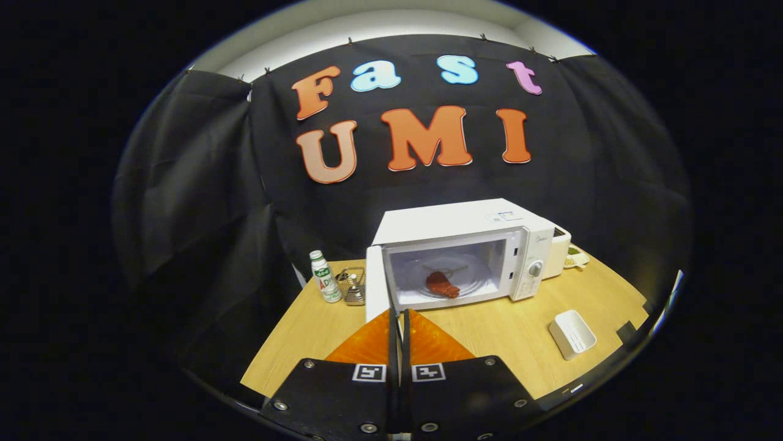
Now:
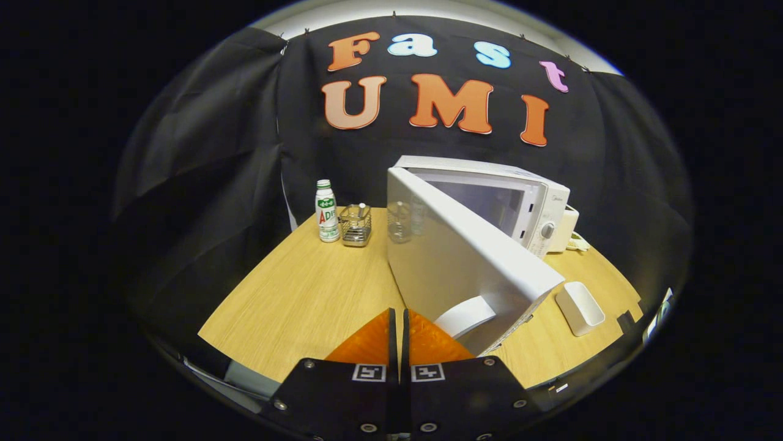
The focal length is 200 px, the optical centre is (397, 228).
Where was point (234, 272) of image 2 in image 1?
[254, 328]
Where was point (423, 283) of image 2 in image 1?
hidden
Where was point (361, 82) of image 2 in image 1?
[332, 130]
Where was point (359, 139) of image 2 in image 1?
[344, 193]
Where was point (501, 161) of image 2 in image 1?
[487, 193]
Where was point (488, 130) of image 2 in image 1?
[468, 159]
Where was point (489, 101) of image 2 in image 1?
[463, 127]
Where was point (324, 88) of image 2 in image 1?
[298, 140]
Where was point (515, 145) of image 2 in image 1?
[499, 169]
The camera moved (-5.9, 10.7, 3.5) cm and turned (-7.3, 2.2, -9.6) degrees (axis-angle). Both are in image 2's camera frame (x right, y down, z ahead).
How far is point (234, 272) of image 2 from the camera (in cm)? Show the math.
Match in image 1: (254, 328)
Lens distortion: too large to triangulate
Depth ≈ 61.1 cm
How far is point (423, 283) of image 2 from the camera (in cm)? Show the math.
Match in image 1: hidden, so can't triangulate
Depth ≈ 24.9 cm
